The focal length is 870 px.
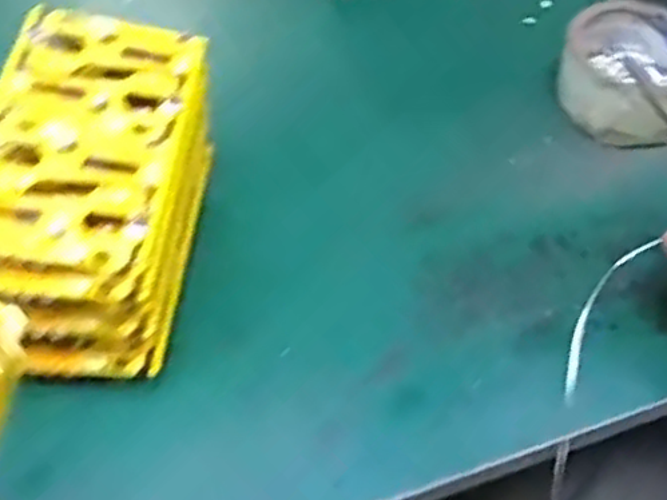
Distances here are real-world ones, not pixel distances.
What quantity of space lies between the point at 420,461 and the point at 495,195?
0.549 feet

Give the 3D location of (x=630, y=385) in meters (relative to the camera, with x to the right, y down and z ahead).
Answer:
(0.146, 0.067, 0.414)

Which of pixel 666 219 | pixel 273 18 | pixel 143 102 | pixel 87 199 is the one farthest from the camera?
pixel 273 18

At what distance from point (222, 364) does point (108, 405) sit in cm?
5.3

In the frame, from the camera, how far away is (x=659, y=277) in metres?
0.436

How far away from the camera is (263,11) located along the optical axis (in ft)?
5.410

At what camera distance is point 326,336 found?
0.439 meters

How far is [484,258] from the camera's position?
465mm

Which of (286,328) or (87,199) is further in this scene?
(286,328)

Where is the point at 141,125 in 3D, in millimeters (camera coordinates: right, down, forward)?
(-84, -56, 403)

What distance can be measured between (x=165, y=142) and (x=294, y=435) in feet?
0.481

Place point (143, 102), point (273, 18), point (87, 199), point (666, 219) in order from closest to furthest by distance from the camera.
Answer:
1. point (87, 199)
2. point (143, 102)
3. point (666, 219)
4. point (273, 18)

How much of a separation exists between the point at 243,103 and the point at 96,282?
55.45 inches

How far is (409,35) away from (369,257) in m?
0.295

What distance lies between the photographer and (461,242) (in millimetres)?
474

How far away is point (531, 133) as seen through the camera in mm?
515

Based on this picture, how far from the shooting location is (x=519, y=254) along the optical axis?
1.522 feet

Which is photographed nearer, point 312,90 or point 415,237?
point 415,237

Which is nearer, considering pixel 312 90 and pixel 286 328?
pixel 286 328

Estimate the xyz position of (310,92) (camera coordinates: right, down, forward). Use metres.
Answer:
(-0.041, -0.303, 1.698)

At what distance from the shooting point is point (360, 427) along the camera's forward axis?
41.5 centimetres

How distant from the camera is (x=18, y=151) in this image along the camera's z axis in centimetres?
38.6

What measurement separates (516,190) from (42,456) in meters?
0.278
